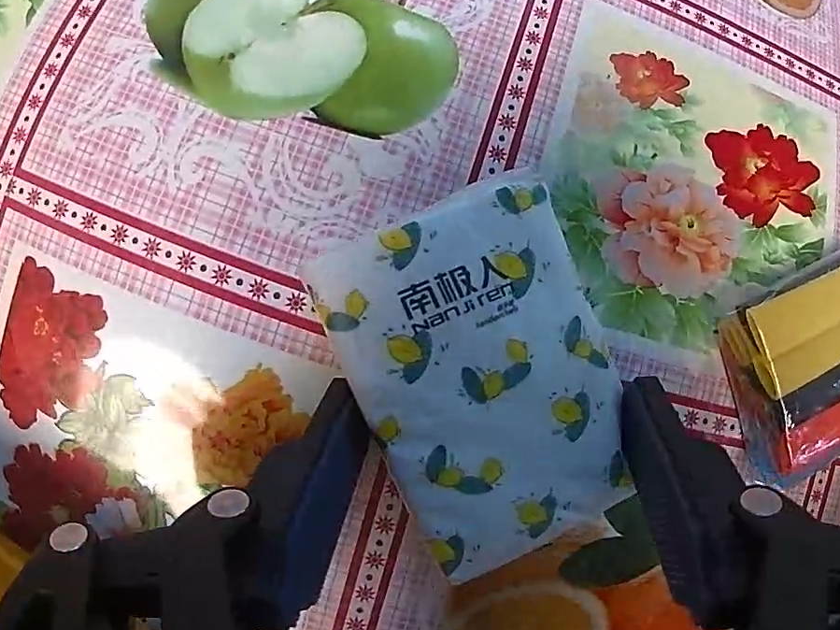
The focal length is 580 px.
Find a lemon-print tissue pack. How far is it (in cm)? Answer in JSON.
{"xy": [462, 327], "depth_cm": 10.6}
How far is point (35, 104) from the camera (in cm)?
11.4
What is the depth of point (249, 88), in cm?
13.2
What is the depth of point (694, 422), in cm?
14.2
